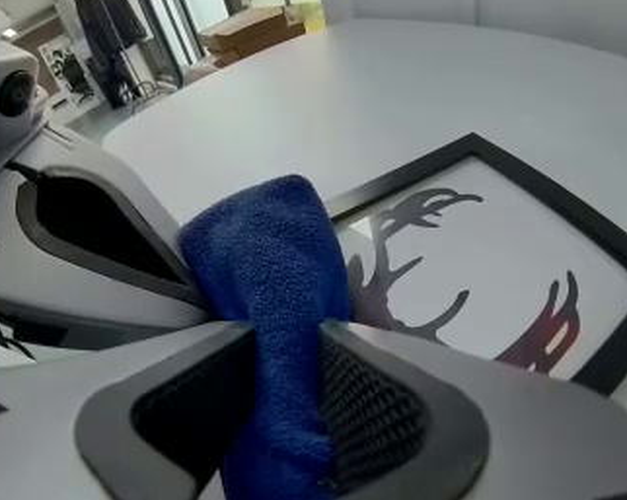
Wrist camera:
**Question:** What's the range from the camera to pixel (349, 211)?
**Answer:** Close to 16.5cm.

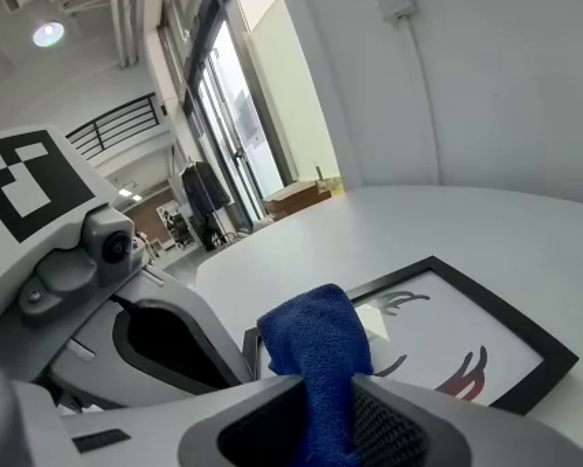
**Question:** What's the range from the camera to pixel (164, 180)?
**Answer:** Close to 421.8cm.

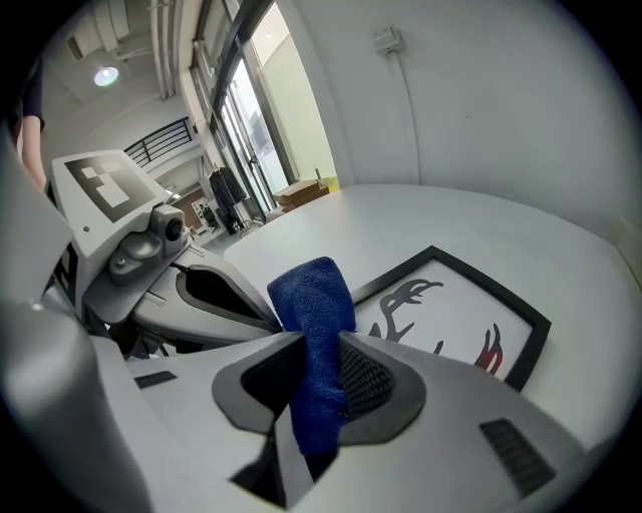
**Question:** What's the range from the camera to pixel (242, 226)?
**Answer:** Close to 316.8cm.

